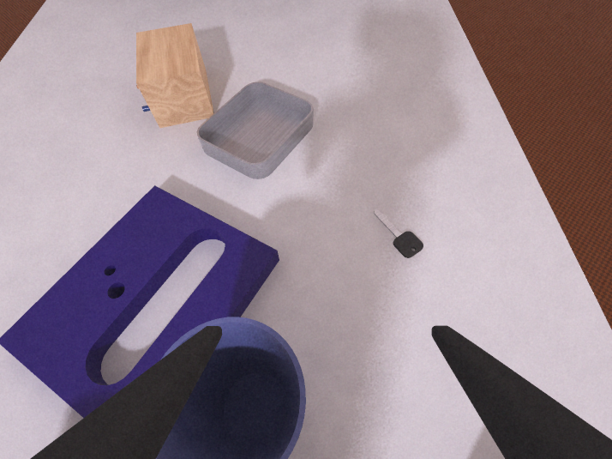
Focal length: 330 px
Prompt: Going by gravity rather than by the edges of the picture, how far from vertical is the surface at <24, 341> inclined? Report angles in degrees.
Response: approx. 90°

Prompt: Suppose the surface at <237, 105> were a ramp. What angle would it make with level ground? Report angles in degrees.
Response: approx. 89°

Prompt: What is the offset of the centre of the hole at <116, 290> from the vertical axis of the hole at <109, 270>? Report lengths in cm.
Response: approx. 2.0 cm

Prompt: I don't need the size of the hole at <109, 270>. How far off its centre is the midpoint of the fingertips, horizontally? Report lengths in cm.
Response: approx. 18.4 cm

